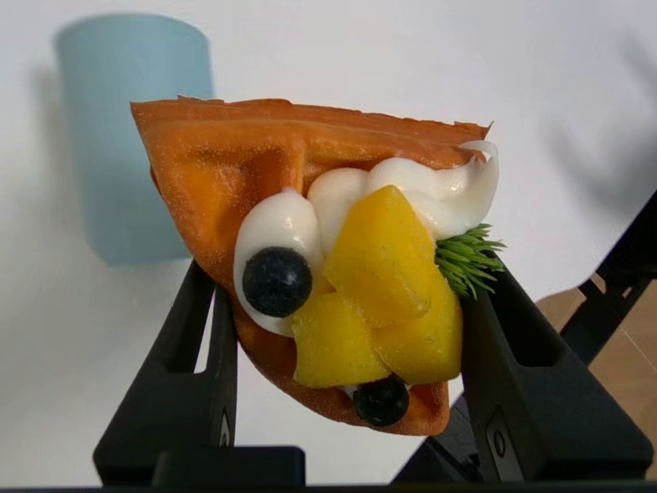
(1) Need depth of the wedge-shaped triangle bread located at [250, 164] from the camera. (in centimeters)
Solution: Somewhere near 9.9 cm.
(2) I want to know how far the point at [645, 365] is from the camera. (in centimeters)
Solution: Close to 131.7 cm.
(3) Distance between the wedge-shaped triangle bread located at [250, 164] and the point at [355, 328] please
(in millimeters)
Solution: roughly 43 mm
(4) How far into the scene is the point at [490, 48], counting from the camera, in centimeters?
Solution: It's about 31.9 cm away.
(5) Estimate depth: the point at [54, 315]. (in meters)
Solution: About 0.229 m from the camera.
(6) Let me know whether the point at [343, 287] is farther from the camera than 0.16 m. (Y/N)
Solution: N
